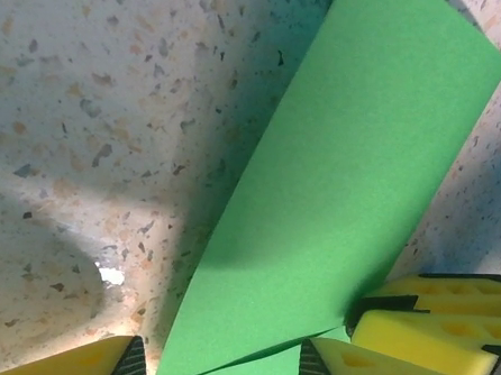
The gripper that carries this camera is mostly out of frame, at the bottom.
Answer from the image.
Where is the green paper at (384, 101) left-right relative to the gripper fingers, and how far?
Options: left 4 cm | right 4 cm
right 4 cm
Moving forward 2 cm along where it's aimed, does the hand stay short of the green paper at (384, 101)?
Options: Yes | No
Yes
